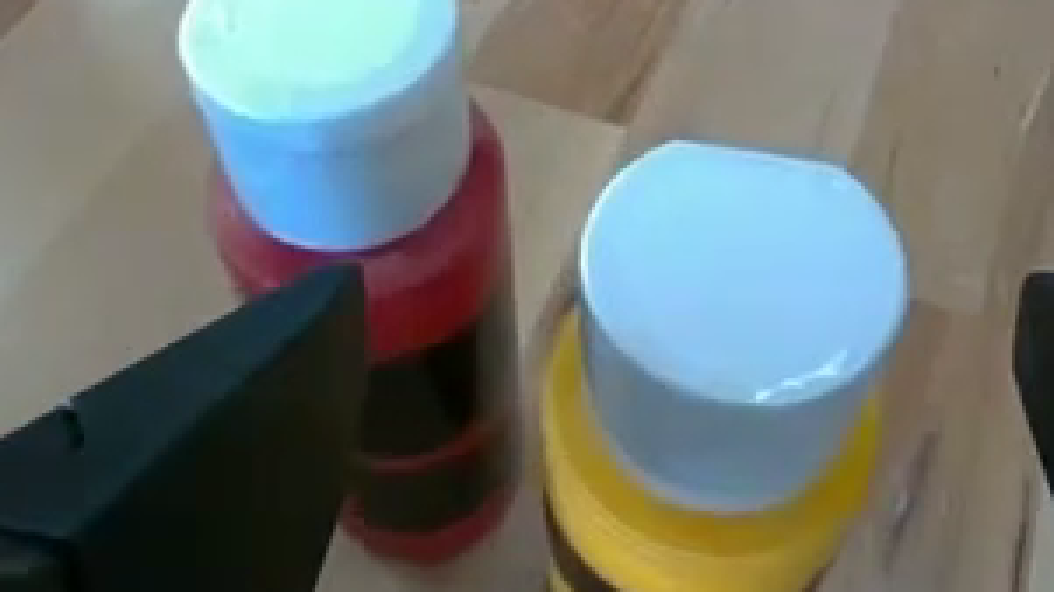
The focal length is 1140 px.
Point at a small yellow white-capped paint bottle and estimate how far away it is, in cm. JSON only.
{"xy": [723, 341], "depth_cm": 8.7}
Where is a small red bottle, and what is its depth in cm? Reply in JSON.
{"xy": [320, 40], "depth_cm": 10.6}
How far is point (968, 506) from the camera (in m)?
0.181
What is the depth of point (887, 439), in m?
0.188
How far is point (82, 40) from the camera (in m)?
0.244
